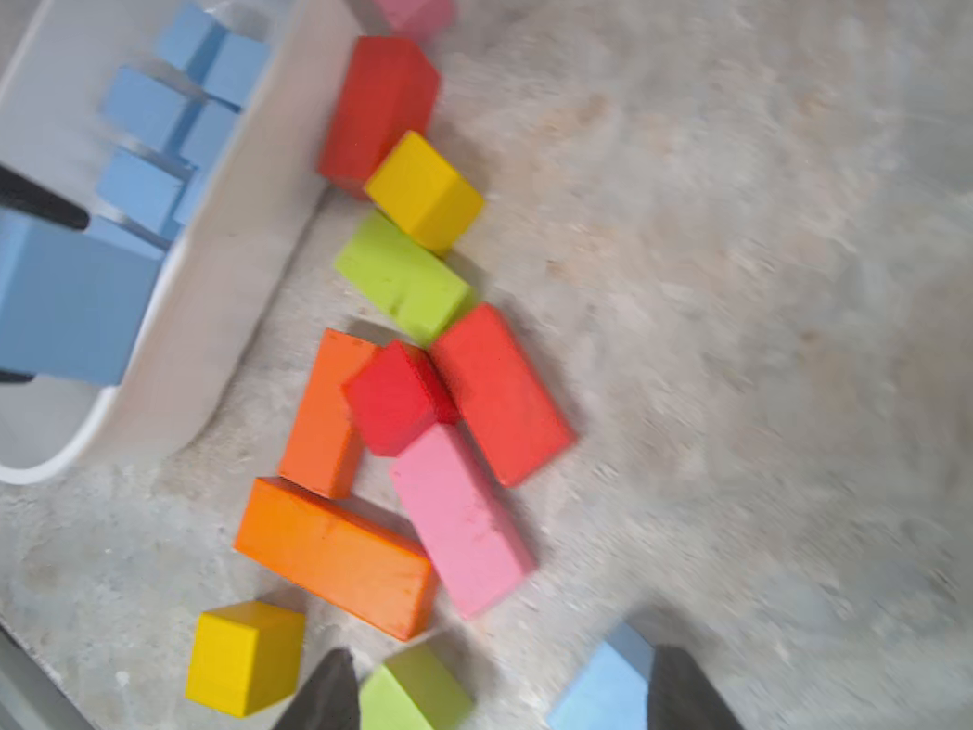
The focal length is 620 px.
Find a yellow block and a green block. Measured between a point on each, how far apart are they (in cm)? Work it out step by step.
Yellow block: pixel (428, 198), depth ≈ 24.3 cm
Green block: pixel (390, 268), depth ≈ 25.9 cm
Gap in the image plane ≈ 3.0 cm
Depth gap = 25.9 - 24.3 = 1.6 cm
Total distance = √(gap in the image plane² + depth gap²) = √(3.0² + 1.6²) = 3.4 cm
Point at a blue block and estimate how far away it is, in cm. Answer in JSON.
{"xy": [50, 295], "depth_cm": 14.7}
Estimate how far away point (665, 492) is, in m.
0.216
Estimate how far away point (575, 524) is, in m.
0.225
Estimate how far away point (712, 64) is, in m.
0.241
